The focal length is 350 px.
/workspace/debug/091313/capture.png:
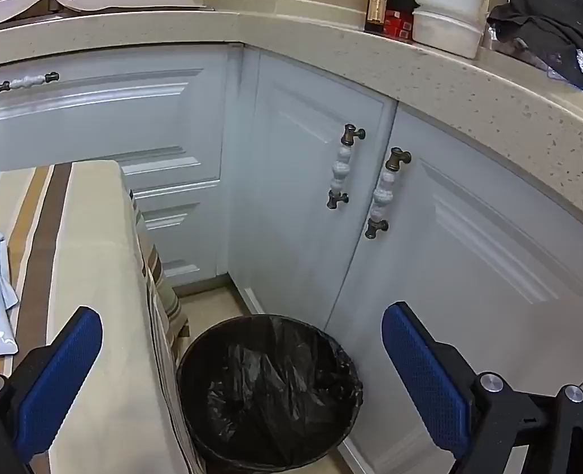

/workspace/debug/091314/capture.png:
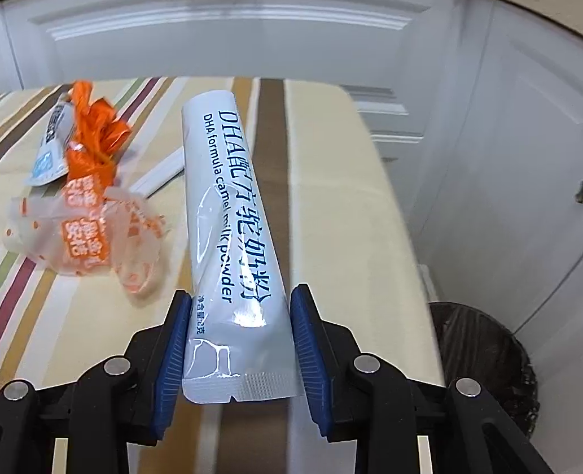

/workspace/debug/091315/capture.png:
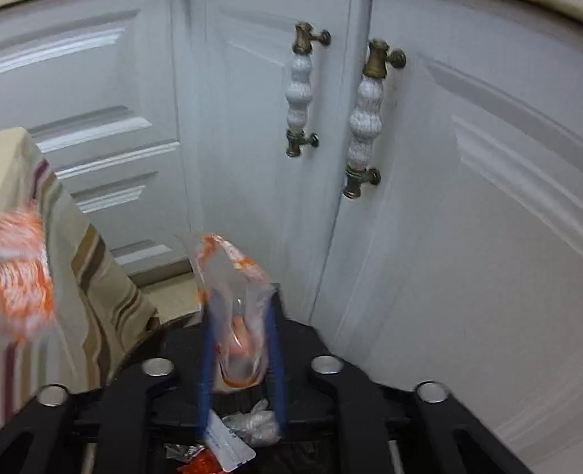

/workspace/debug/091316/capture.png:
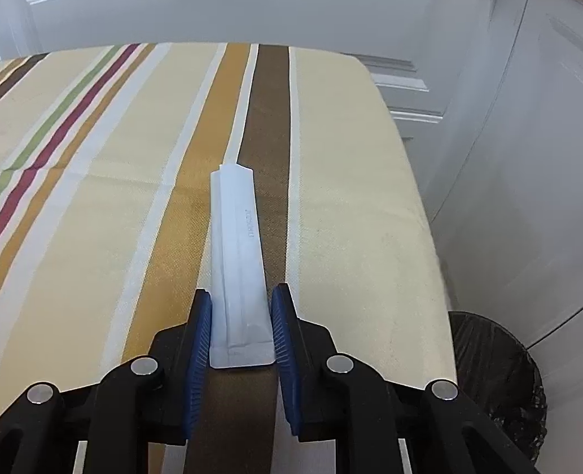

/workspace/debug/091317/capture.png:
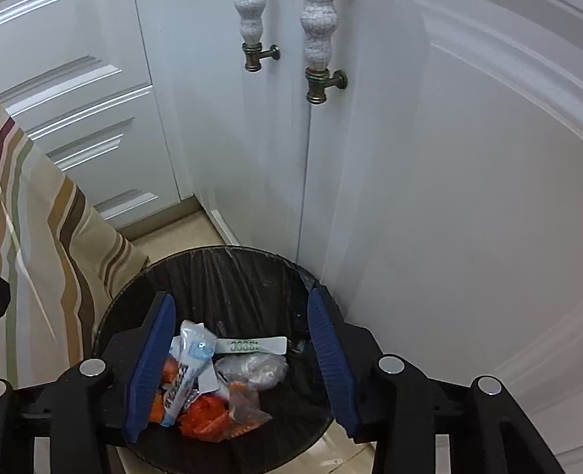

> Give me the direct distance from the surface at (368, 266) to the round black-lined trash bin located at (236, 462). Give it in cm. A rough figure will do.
23
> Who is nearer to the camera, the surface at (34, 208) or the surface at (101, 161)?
surface at (34, 208)
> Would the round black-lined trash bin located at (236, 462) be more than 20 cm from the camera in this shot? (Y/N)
Y.
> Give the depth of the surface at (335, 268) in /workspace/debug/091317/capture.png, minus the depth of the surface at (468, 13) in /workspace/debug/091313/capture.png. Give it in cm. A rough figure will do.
-22
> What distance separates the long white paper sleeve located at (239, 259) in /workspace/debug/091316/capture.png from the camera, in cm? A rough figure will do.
13
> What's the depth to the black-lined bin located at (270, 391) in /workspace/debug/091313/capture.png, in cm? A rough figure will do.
54
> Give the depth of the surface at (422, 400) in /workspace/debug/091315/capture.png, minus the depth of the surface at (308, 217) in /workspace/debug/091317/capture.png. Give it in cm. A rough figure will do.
-29
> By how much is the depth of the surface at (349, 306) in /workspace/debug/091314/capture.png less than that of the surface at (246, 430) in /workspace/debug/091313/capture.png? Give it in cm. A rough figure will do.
31
